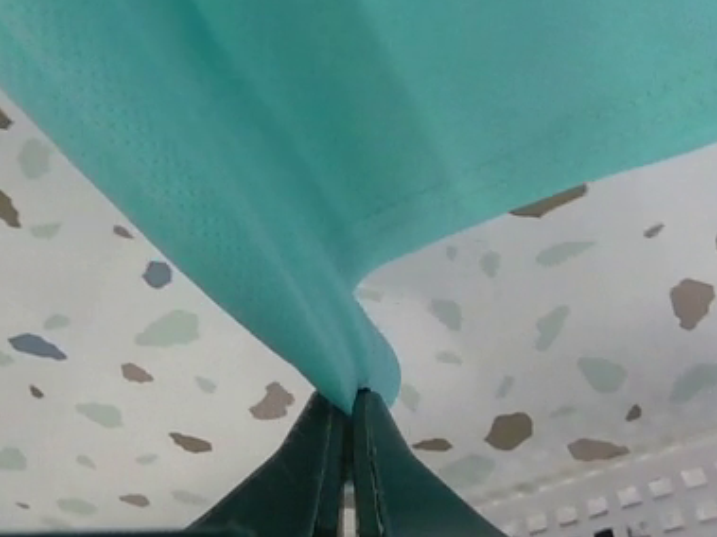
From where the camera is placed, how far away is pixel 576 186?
0.181 meters

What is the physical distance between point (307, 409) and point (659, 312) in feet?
0.418

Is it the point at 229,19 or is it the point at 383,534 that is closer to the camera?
the point at 383,534

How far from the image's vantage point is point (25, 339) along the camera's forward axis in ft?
0.704

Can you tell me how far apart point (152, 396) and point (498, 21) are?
0.152 metres

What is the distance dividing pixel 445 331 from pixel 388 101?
0.078m

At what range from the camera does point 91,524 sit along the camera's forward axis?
0.285 m

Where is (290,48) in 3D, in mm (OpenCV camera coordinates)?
(-14, -45, 155)

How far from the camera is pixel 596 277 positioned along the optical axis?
0.203m

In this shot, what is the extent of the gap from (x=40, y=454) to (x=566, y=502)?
0.185 m

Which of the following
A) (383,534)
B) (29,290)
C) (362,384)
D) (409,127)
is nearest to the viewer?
(383,534)

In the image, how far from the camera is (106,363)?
22.3 centimetres

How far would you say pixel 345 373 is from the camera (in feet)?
0.467

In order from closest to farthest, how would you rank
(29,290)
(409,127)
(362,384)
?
1. (362,384)
2. (409,127)
3. (29,290)

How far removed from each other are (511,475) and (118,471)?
5.57 inches

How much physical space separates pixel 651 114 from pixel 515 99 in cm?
3.1

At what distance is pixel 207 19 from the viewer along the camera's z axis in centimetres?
15.0

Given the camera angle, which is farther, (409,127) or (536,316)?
(536,316)

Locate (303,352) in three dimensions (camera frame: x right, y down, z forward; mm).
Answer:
(-11, 16, 143)

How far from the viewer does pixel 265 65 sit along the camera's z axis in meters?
0.157

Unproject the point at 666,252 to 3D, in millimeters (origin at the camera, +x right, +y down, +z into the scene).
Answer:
(82, -4, 198)

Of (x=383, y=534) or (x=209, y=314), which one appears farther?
(x=209, y=314)

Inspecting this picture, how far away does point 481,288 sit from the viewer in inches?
8.06
